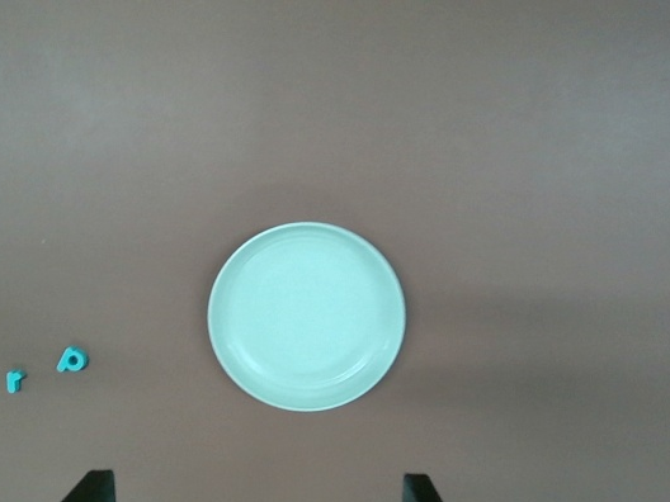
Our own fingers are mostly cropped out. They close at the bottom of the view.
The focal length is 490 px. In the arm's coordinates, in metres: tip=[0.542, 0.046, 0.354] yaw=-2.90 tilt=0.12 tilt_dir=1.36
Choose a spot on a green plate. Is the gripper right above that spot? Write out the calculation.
Green plate: pixel (308, 307)
Where the gripper would land: (299, 289)
Error right in the picture ~ 0.010 m
Error up in the picture ~ -0.019 m
Picture right, in the arm's axes = (cos(yaw), sin(yaw)) = (cos(-2.90), sin(-2.90)) = (-0.971, -0.239)
Picture up, in the arm's axes = (-sin(yaw), cos(yaw)) = (0.239, -0.971)
Move = error right * picture right + error up * picture up = 0.010 * (-0.971, -0.239) + (-0.019) * (0.239, -0.971) = (-0.014, 0.016) m
Target = tip + move = (0.542, 0.046) + (-0.014, 0.016) = (0.528, 0.062) m
Length of the move = sqrt((-0.014)**2 + 0.016**2) = 0.021 m
Lined up (within 0.02 m)? 0.021 >= 0.02, so no
